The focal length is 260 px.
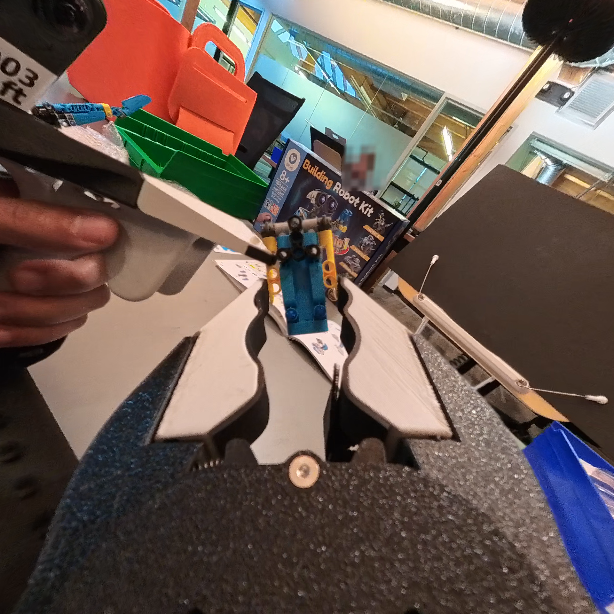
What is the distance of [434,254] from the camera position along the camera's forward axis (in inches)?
19.49

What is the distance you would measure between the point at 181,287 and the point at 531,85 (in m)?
3.521

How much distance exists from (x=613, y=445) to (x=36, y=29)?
0.642 metres

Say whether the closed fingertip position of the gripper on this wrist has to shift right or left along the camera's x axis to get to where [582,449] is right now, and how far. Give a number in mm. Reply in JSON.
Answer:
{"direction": "right", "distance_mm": 456}

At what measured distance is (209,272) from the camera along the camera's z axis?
16.07 inches

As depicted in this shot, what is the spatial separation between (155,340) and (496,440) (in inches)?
10.97

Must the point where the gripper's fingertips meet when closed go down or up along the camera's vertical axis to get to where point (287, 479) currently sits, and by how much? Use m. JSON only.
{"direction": "down", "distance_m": 0.049}

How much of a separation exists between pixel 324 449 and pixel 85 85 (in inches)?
40.03

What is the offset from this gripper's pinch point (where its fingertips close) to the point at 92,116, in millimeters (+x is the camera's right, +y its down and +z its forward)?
(-299, -251, 208)

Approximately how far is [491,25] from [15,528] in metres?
3.908

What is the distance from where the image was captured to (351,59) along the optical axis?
4.087 m

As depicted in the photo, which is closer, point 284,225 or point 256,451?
point 284,225

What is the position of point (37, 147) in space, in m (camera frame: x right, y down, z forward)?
(-0.099, -0.059, 0.095)

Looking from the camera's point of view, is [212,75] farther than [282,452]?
Yes

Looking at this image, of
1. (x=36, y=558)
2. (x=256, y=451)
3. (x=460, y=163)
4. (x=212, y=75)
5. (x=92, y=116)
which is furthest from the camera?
(x=460, y=163)

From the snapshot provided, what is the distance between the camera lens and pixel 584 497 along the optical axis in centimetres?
31.4

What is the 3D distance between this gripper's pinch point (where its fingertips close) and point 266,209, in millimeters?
553

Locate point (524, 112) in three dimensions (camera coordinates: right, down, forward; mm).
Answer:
(2468, -2207, 2926)

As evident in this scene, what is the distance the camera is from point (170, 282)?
0.529ft

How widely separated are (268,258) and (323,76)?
19.026 feet

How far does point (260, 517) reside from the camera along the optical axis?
0.045 m

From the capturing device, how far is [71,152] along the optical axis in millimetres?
98

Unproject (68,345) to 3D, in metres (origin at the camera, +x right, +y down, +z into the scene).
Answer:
(-0.194, 0.031, 0.210)

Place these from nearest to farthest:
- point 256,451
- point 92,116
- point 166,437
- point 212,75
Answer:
1. point 166,437
2. point 256,451
3. point 92,116
4. point 212,75

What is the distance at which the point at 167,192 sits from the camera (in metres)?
0.113

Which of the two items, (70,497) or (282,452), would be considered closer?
(70,497)

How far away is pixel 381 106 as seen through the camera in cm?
399.7
